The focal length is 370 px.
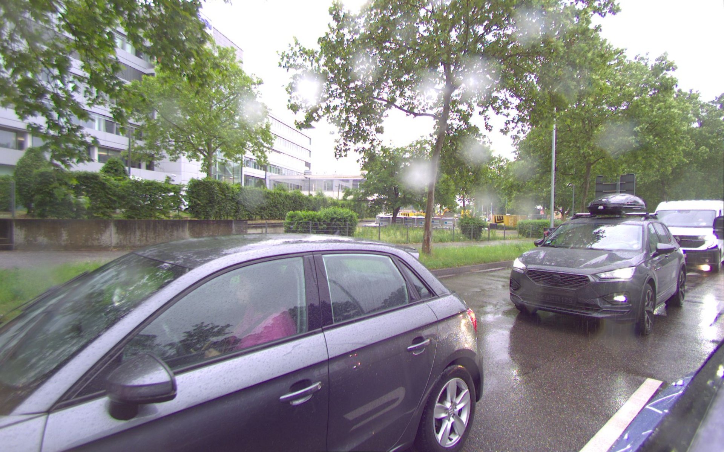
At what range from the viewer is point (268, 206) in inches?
927

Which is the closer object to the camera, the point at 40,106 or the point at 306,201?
the point at 40,106

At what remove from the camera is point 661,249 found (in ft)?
18.9

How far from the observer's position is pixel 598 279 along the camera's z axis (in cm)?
501

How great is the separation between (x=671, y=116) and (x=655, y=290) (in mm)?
18836

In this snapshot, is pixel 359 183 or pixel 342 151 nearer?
pixel 342 151

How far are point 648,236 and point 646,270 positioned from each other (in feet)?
3.14

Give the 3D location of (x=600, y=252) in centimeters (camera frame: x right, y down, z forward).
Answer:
(359, 43, 553)

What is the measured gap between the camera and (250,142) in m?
33.4

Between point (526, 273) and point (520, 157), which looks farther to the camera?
point (520, 157)

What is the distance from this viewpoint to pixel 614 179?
27.2m

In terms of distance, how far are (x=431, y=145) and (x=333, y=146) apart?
5326mm

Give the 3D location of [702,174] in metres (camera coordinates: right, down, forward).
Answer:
(32.82, -4.35, 35.54)

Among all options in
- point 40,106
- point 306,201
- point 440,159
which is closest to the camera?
point 40,106

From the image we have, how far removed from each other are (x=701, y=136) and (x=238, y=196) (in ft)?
137

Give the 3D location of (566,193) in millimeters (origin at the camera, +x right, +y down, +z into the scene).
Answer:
(25280, -3299, 45088)

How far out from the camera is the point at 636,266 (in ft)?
16.7

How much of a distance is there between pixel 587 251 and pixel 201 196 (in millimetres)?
16075

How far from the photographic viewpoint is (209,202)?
17796 millimetres

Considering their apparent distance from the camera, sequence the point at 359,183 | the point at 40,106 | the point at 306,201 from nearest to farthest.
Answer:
the point at 40,106, the point at 306,201, the point at 359,183

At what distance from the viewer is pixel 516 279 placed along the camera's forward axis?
19.5 ft

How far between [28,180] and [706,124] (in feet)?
176

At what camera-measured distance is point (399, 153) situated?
1332 inches
